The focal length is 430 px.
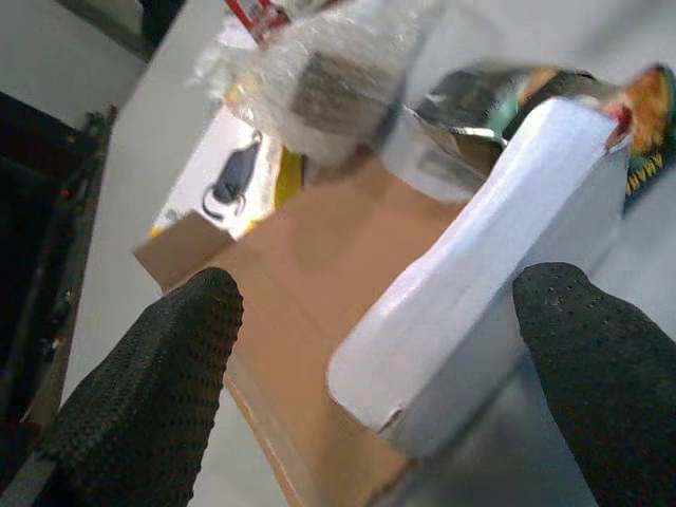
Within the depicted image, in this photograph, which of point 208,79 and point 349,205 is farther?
point 208,79

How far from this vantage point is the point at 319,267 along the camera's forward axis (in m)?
0.214

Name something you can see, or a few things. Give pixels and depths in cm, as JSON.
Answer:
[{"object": "white box", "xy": [486, 275], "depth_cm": 9.5}]

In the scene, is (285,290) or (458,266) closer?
(458,266)

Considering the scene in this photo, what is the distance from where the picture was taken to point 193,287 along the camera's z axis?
86 millimetres

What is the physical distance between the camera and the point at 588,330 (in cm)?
7.0

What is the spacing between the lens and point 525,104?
0.148 m

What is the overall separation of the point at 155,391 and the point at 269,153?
0.773 feet

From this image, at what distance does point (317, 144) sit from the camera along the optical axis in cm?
20.3

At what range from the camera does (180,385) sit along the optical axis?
68mm

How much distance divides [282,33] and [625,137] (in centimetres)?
15.5

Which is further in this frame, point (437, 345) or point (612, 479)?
point (437, 345)

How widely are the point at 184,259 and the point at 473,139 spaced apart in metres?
0.152

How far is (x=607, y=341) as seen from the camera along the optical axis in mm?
66

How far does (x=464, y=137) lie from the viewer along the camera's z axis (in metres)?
0.166

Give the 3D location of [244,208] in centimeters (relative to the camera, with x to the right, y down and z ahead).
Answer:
(-6.3, -3.0, 27.7)

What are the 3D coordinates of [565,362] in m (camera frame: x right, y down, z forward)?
(0.040, 0.019, 0.076)

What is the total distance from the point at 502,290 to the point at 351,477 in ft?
0.301
